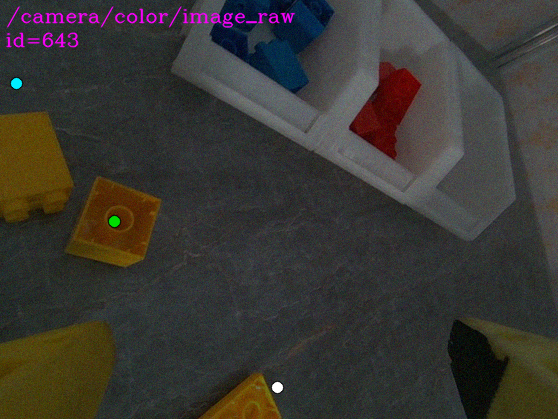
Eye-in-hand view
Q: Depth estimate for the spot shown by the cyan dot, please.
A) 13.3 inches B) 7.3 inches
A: B) 7.3 inches
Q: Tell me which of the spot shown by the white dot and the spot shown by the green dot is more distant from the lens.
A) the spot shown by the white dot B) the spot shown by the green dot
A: A) the spot shown by the white dot
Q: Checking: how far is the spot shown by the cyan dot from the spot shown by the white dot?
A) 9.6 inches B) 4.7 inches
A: A) 9.6 inches
